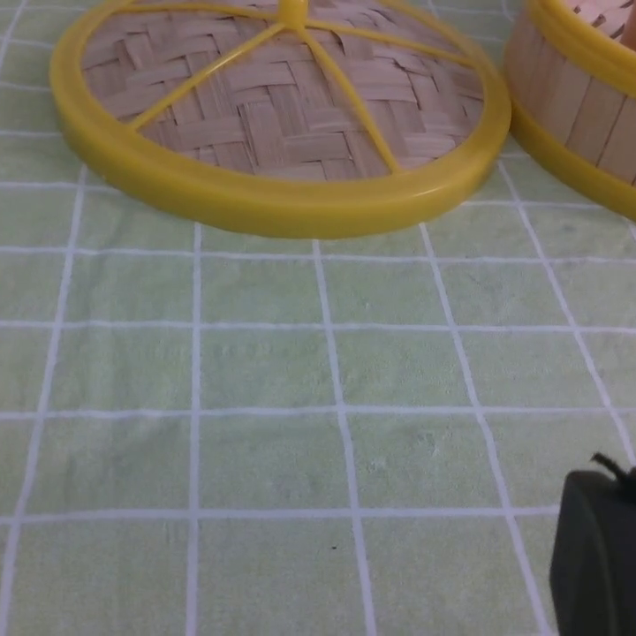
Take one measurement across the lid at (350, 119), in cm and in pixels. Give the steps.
Actual span: about 19.1 cm
Endpoints: (61, 119), (510, 119)
Apparent span = 510 - 61 = 449 px
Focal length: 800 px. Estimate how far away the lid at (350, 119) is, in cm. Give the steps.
Depth = focal length * actual span / apparent span = 800 * 19.1 / 449 = 34.0 cm
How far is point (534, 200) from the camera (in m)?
0.338
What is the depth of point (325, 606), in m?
0.208
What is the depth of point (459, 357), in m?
0.273
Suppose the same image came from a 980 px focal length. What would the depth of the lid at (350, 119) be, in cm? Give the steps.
Depth = focal length * actual span / apparent span = 980 * 19.1 / 449 = 41.7 cm
